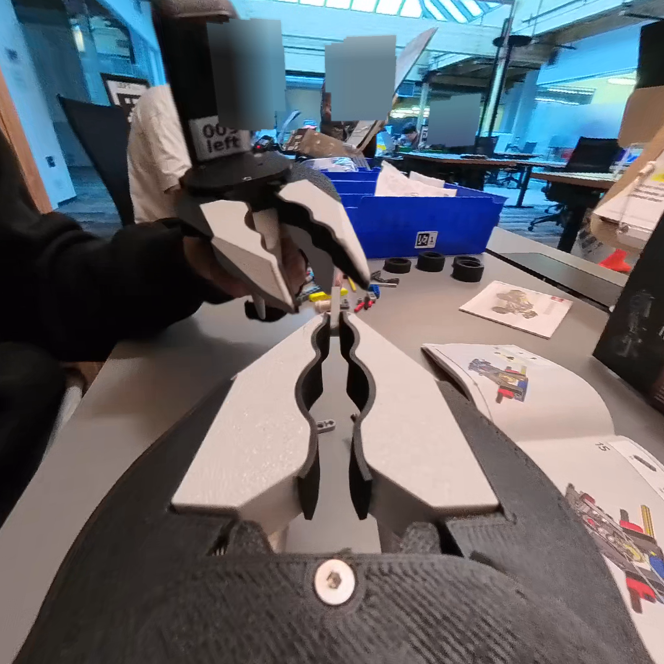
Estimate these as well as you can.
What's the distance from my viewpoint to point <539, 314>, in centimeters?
Approx. 42.1 centimeters
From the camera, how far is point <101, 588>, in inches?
Approx. 2.0 inches
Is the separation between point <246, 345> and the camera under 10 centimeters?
No
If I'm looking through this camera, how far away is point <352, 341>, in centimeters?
Approx. 11.5 centimeters
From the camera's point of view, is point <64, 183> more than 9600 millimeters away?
No
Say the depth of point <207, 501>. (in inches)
Approx. 2.5 inches
